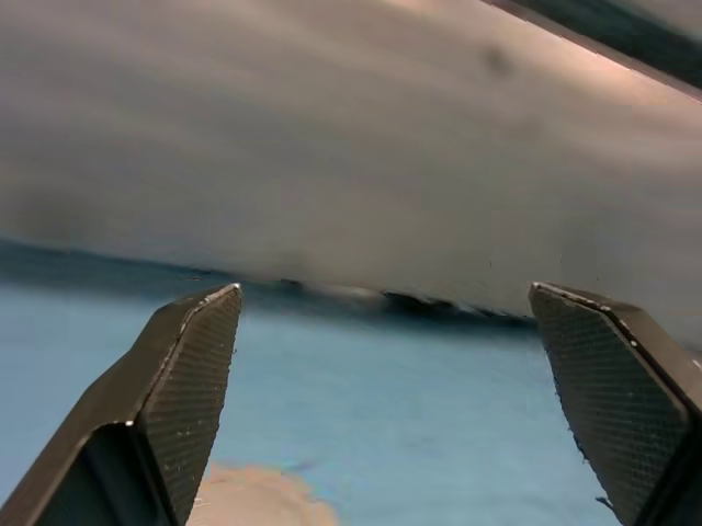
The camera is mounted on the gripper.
The real-world distance between the spot at (410,438) and the spot at (614,415) is approximately 305 millimeters.
The real-world distance between the spot at (216,408) and the spot at (569,385) is approximately 75 millimeters.
The real-world distance between the spot at (437,481) and the spot at (551,340) is approximately 255 millimeters.
